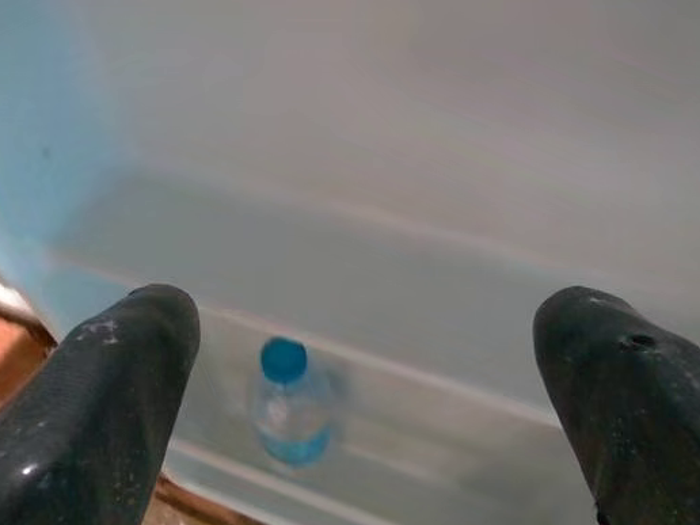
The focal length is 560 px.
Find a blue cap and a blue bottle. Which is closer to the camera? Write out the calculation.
Blue cap: pixel (282, 356), depth ≈ 38.2 cm
Blue bottle: pixel (292, 410), depth ≈ 46.1 cm
Depths: 38.2 < 46.1
Closer to the camera: blue cap
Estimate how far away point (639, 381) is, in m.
0.071
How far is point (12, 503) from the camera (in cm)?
5.4
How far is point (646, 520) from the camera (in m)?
0.070
